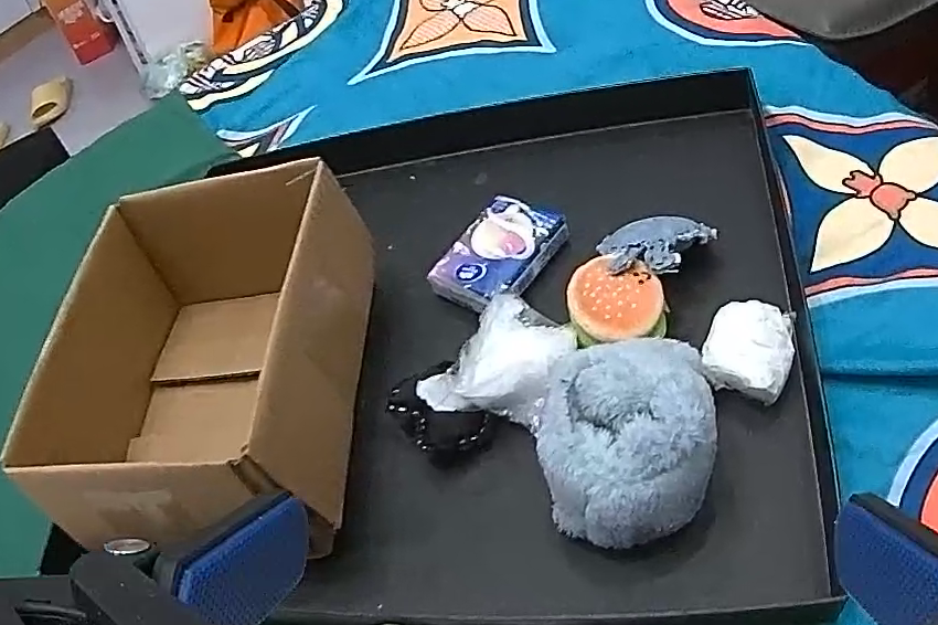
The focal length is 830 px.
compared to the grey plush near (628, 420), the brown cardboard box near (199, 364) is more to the left in this shot.
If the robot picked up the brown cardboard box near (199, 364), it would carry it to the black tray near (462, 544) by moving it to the right in the frame.
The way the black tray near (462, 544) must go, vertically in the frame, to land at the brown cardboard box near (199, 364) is up.
